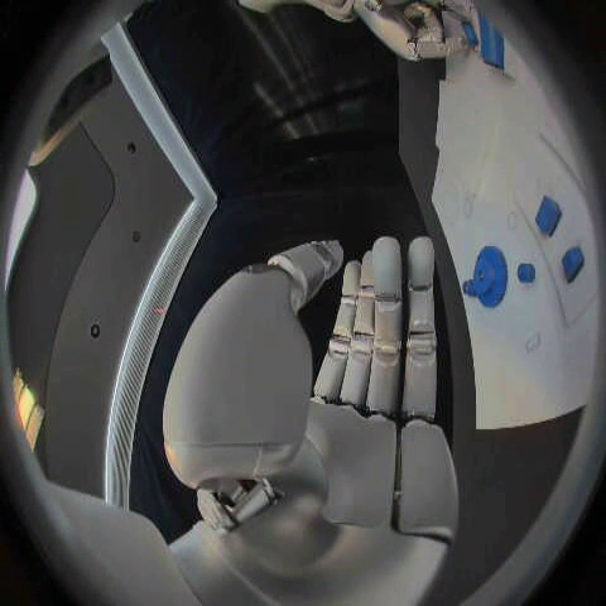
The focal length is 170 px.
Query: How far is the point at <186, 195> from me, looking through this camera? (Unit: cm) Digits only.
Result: 144.9
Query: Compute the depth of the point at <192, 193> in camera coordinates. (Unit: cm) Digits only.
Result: 149.0
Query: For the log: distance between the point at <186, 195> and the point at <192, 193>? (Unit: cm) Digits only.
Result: 7.2
